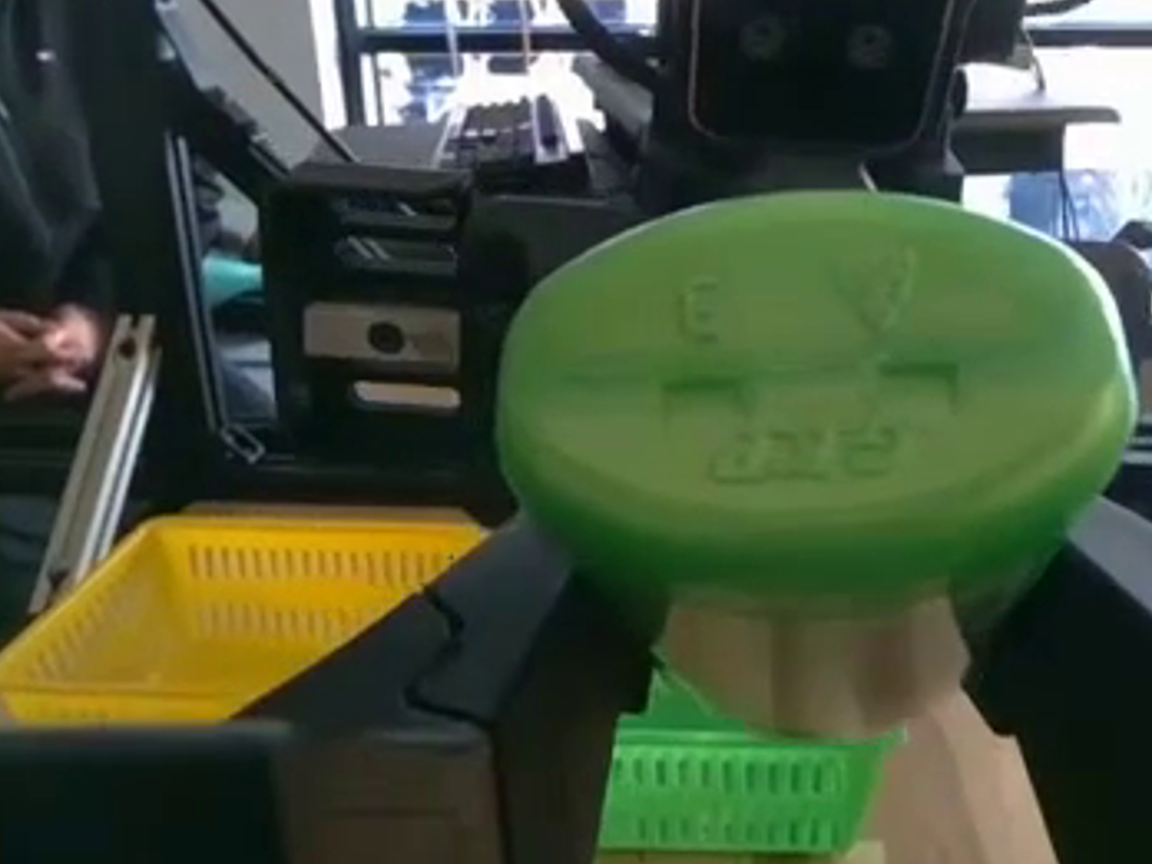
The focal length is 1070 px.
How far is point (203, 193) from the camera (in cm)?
54.7
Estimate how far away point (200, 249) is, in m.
0.549
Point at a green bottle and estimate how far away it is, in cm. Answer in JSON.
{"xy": [812, 438], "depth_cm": 6.7}
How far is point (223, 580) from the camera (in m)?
0.452
